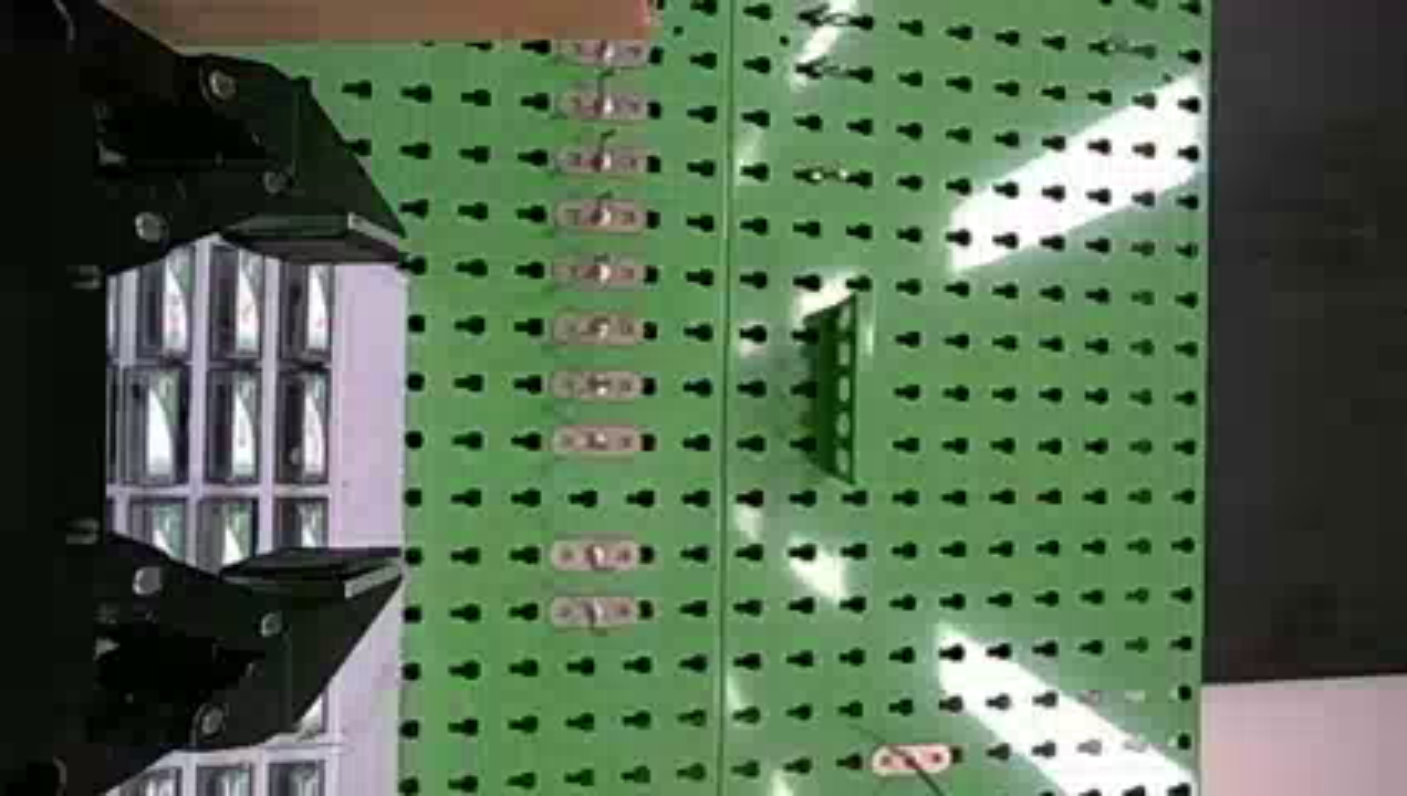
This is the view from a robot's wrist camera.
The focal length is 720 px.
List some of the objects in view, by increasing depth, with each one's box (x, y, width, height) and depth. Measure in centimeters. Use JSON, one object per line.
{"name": "green metal bracket", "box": [796, 295, 63, 189], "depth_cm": 70.1}
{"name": "green pegboard", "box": [272, 0, 939, 796], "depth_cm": 72.8}

